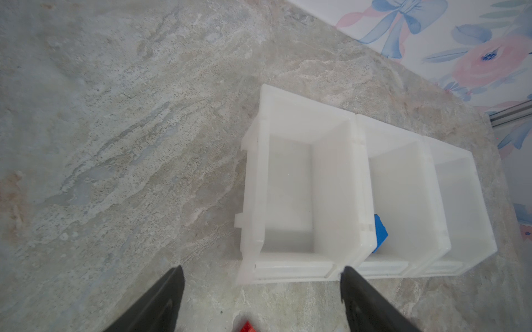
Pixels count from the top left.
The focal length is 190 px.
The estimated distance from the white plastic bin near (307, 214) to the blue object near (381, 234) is 10.4 cm.
